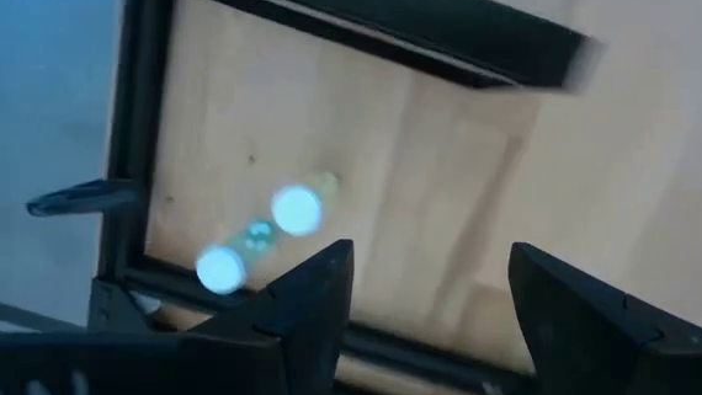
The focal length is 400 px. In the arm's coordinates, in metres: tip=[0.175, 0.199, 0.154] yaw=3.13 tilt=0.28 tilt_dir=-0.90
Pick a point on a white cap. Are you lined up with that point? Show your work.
White cap: pixel (219, 265)
Going straight down, the gripper lands at: (457, 188)
Gap right in the picture: about -0.132 m
Gap up in the picture: about -0.040 m
Picture right, in the arm's axes = (cos(yaw), sin(yaw)) = (cos(3.13), sin(3.13)) = (-1.000, 0.012)
Picture up, in the arm's axes = (-sin(yaw), cos(yaw)) = (-0.012, -1.000)
Move = gap right * picture right + gap up * picture up = -0.132 * (-1.000, 0.012) + (-0.040) * (-0.012, -1.000) = (0.132, 0.038) m
Goal = tip + move = (0.175, 0.199) + (0.132, 0.038) = (0.307, 0.237) m
Distance to move = sqrt(0.132^2 + 0.038^2) = 0.137 m
Lined up (within 0.02 m)? 0.137 >= 0.02, so no
